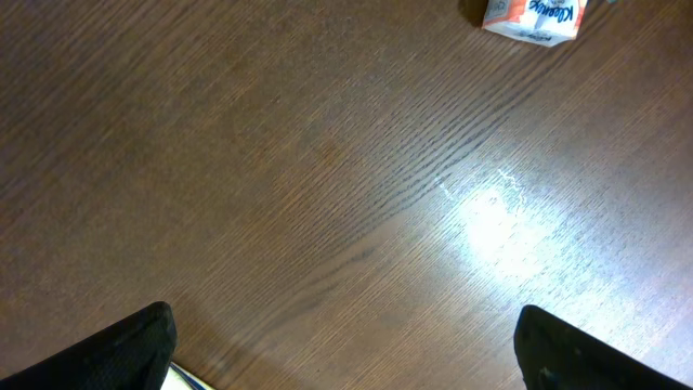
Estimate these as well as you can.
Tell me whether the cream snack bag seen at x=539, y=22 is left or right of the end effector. right
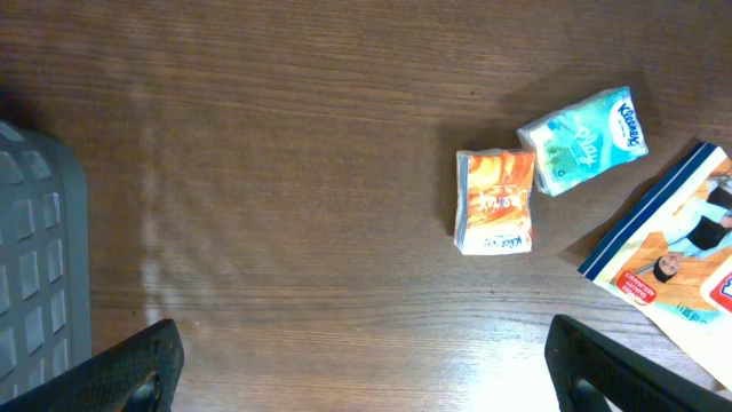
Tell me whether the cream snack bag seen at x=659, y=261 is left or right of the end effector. right
